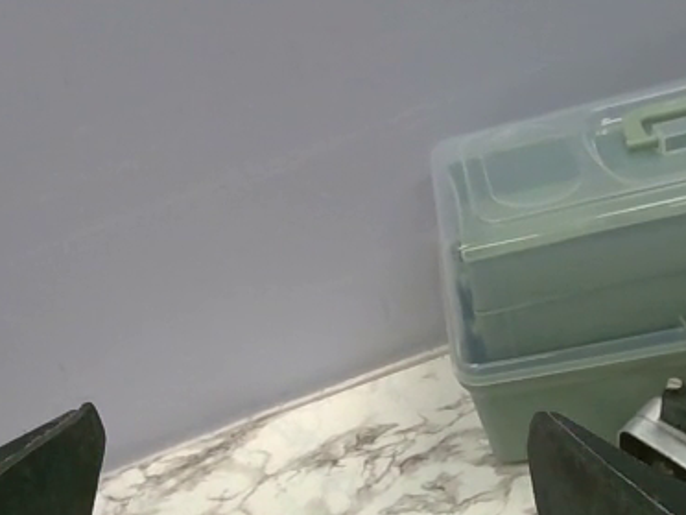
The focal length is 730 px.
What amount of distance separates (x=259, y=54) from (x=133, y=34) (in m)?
0.094

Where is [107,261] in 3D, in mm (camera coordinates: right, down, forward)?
(-203, 4, 628)

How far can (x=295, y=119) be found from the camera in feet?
1.996

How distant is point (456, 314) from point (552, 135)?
6.62 inches

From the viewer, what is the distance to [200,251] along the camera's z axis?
64.2cm

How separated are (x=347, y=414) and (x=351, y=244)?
162 millimetres

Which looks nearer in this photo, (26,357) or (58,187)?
(58,187)

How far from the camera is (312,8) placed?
574 millimetres

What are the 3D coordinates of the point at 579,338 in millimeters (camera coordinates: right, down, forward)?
(165, 57, 499)

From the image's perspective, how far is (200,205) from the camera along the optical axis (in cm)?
62.3

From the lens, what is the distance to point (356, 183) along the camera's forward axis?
0.643 meters

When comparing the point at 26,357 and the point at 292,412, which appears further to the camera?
the point at 292,412

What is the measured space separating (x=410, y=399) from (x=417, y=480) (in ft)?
0.334

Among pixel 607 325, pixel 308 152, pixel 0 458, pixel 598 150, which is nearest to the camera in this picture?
pixel 0 458

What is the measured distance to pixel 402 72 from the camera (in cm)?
60.9

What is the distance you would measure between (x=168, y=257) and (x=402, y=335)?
24.1 centimetres

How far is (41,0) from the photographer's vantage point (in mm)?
536

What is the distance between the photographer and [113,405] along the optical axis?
27.23 inches

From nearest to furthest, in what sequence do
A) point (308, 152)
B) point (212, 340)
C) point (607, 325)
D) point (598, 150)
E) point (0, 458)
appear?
point (0, 458), point (607, 325), point (598, 150), point (308, 152), point (212, 340)

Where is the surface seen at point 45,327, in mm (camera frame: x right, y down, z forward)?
(-267, 63, 643)

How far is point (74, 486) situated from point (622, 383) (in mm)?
450

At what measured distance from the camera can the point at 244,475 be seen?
653mm

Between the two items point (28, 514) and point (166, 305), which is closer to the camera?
point (28, 514)
